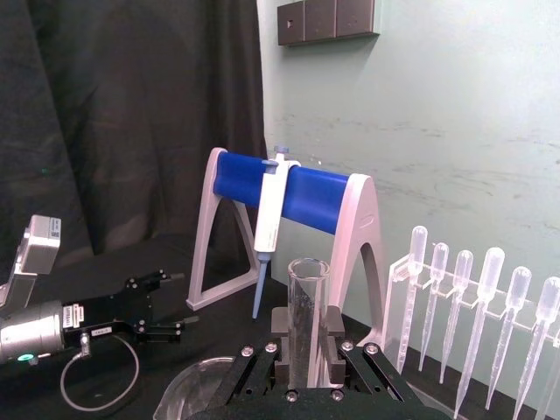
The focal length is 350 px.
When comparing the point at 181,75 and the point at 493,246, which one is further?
the point at 181,75

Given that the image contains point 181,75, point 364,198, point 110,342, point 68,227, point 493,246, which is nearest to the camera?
point 364,198

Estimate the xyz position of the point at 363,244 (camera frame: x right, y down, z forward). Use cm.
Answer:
(9.8, 3.9, 40.0)

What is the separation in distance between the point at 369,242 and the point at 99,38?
2.184 feet

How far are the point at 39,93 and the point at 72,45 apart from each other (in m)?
0.112

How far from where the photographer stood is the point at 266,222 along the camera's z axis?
44.8 centimetres

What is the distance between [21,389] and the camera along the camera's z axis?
0.447 m

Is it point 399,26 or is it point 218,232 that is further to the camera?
point 218,232

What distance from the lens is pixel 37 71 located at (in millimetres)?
618

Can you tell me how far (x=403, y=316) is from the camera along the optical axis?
385 millimetres

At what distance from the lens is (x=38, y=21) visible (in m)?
0.605

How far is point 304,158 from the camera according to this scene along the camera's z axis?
3.066 feet

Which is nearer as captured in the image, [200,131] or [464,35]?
[464,35]

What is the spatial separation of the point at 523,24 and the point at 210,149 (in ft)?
2.286

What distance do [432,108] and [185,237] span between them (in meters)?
0.635

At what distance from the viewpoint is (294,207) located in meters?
0.443

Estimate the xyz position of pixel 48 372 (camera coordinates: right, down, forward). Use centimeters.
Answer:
(-32.0, 22.4, 47.2)

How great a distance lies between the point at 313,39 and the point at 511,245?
584 mm

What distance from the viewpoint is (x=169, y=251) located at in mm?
805

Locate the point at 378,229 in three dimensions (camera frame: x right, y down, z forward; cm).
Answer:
(11.9, 2.3, 41.6)

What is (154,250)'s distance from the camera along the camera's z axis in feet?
2.656

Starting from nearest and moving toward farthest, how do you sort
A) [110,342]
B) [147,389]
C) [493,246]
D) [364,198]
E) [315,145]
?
[364,198] < [147,389] < [110,342] < [493,246] < [315,145]

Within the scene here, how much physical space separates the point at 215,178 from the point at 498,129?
502 millimetres
